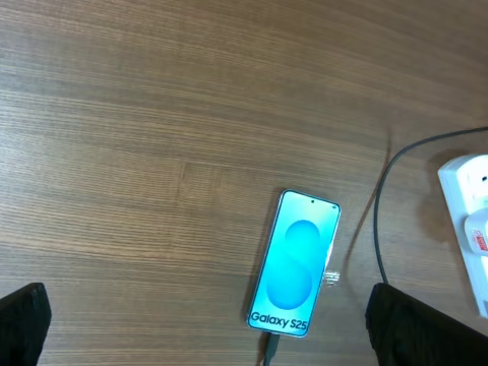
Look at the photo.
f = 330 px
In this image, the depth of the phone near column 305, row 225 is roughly 34 centimetres.
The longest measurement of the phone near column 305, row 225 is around 14 centimetres.
